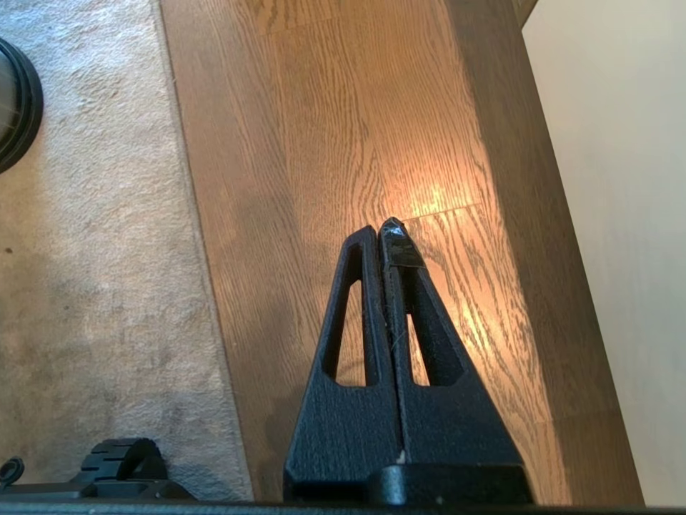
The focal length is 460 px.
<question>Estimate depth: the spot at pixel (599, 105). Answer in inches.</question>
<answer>roughly 16 in</answer>
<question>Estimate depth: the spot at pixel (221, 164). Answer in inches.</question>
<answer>roughly 26 in</answer>
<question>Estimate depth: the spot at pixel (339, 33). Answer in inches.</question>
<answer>roughly 26 in</answer>
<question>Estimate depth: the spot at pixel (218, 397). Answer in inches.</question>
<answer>roughly 25 in</answer>
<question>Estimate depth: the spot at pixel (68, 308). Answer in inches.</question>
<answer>roughly 26 in</answer>
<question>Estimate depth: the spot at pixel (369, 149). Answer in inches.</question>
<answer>roughly 26 in</answer>
